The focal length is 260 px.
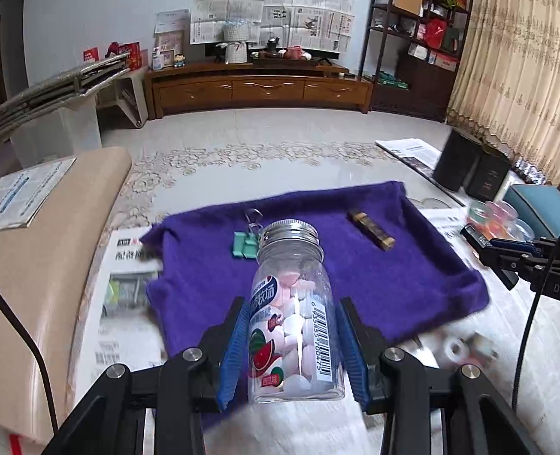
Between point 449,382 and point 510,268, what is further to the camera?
point 510,268

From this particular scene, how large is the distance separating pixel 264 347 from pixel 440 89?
2.977 m

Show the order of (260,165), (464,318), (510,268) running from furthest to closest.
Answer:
1. (260,165)
2. (464,318)
3. (510,268)

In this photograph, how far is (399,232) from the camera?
0.344 meters

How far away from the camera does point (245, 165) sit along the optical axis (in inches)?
18.20

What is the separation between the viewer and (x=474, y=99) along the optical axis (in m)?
1.877

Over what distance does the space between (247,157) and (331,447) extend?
46.1cm

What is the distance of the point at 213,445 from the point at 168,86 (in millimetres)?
2088

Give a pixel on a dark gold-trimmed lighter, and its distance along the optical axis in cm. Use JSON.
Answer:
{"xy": [372, 229], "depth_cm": 33.1}

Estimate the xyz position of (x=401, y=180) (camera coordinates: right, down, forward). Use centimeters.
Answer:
(23.1, -9.2, 46.5)

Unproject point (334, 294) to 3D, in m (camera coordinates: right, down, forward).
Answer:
(0.057, 0.070, 0.266)

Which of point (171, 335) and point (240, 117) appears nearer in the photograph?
point (171, 335)

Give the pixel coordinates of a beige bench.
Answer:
(18, 283)

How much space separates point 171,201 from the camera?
0.376m

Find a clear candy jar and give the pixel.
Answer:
[292,317]

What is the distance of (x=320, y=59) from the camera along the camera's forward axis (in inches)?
72.84

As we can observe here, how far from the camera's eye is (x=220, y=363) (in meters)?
0.070

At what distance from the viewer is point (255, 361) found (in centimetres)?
8.6

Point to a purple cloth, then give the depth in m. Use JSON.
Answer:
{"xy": [404, 278], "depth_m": 0.285}

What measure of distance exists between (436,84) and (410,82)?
0.310 m

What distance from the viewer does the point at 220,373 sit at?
0.067 meters
